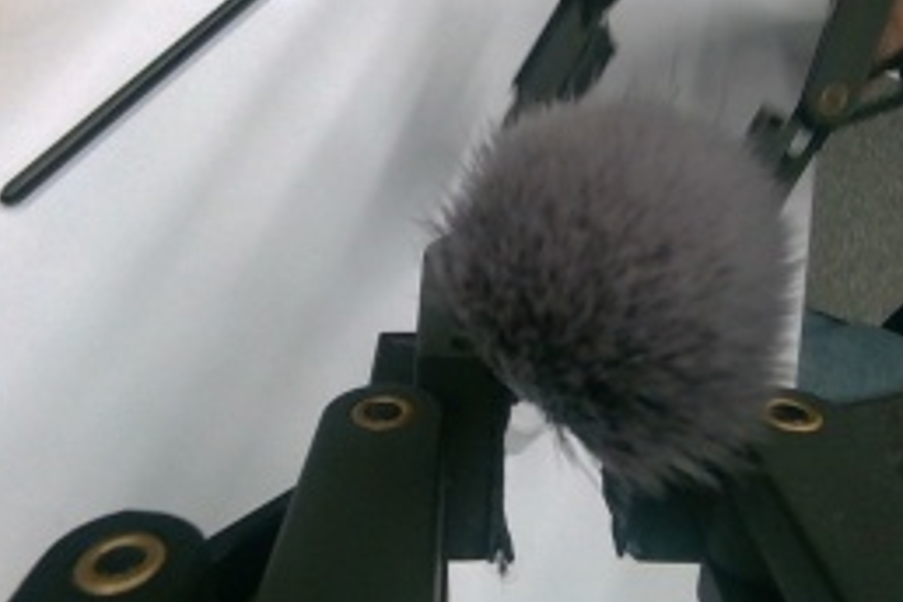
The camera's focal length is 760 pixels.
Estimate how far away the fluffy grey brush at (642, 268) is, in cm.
7.6
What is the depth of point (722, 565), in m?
0.07
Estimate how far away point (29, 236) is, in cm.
20.9
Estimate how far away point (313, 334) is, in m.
0.21
